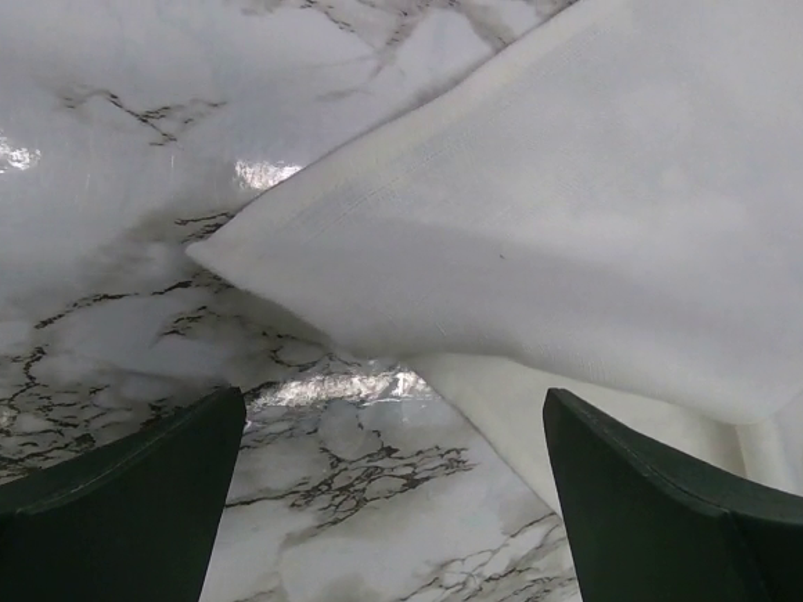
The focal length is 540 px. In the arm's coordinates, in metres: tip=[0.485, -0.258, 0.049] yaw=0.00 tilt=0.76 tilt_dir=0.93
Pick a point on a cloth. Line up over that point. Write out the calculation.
Cloth: pixel (612, 217)
Spot straight below the gripper: (353, 373)
Gap right in the image ≈ 0.105 m
Gap up in the image ≈ 0.044 m
Image right, in the arm's axes = (cos(yaw), sin(yaw)) = (cos(0.00), sin(0.00)) = (1.000, 0.000)
Image up, in the arm's axes = (-sin(yaw), cos(yaw)) = (0.000, 1.000)
Move = gap right · image right + gap up · image up = 0.105 · (1.000, 0.000) + 0.044 · (0.000, 1.000) = (0.105, 0.044) m
Goal = tip + move = (0.485, -0.258) + (0.105, 0.044) = (0.590, -0.214) m
Distance to move = √(0.105² + 0.044²) = 0.114 m
Lined up already (within 0.02 m)? 0.114 ≥ 0.02, so no
